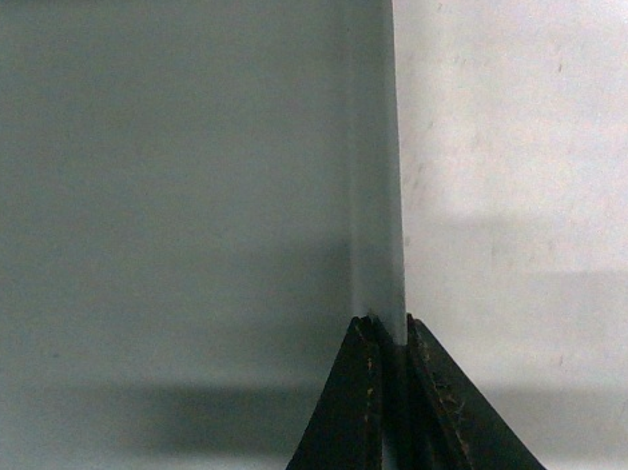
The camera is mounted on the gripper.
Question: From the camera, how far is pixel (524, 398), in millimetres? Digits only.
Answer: 105

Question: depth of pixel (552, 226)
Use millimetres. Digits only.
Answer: 109

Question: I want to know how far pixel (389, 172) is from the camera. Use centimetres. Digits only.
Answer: 11.0

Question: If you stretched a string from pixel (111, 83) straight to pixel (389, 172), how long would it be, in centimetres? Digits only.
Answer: 6.7

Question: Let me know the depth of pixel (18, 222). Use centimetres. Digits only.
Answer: 12.2

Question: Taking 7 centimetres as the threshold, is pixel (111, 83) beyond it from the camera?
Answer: yep

